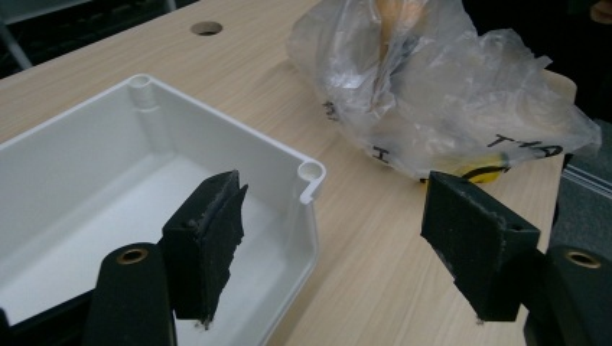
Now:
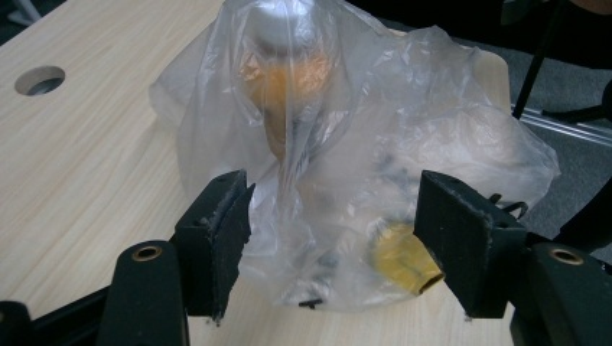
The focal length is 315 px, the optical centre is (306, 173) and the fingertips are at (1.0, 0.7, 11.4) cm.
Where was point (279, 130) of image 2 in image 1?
[387, 36]
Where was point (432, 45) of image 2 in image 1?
[505, 42]
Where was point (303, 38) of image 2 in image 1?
out of view
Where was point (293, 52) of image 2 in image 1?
out of view
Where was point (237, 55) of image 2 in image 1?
out of view
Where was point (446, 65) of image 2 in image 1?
[516, 62]
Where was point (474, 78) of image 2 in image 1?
[538, 73]
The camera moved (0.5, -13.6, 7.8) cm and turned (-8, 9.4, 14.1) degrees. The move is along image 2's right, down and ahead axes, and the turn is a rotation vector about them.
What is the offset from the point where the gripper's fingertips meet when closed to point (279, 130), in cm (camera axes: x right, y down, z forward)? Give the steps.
Match in image 1: (387, 36)
Lens distortion: small
With the camera's turn undone = (387, 36) rotated by (8, -9.4, -14.1) degrees = (295, -27)
Shift in y = -27 - 130 = -157 px
Pixels from centre = -27 - 173 = -200 px
Depth = (focal length × move down - pixels from centre × move ahead) / shift = (315 × (-13.6) - (-200) × 7.8) / (-157) = (-4284 - (-1560)) / (-157) = -2724 / (-157) = 17.4 cm
Right of the camera = (x - centre x) × depth / focal length = (279 - 306) × 17.4 / 315 = -1.5 cm
Down from the camera = (y - centre y) × depth / focal length = (130 - 173) × 17.4 / 315 = -2.4 cm
Offset = (right, down, depth) - fingertips = (-1.5, -2.4, 17.4) - (1.0, 0.7, 11.4) = (-2.5, -3.1, 6.0) cm
Is that point where the fingertips would close? no
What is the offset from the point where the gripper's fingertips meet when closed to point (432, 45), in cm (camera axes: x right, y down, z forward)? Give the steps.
Match in image 1: (505, 42)
Lens distortion: small
With the camera's turn undone = (505, 42) rotated by (8, -9.4, -14.1) degrees = (410, -39)
Shift in y = -39 - 45 = -84 px
Pixels from centre = -39 - 173 = -212 px
Depth = (focal length × move down - pixels from centre × move ahead) / shift = (315 × (-13.6) - (-212) × 7.8) / (-84) = (-4284 - (-1653.6)) / (-84) = -2630.4 / (-84) = 31.3 cm
Right of the camera ≈ 12.7 cm
Down from the camera ≈ -12.8 cm
Offset = (right, down, depth) - fingertips = (12.7, -12.8, 31.3) - (1.0, 0.7, 11.4) = (11.7, -13.5, 19.9) cm
Is that point where the fingertips would close? no
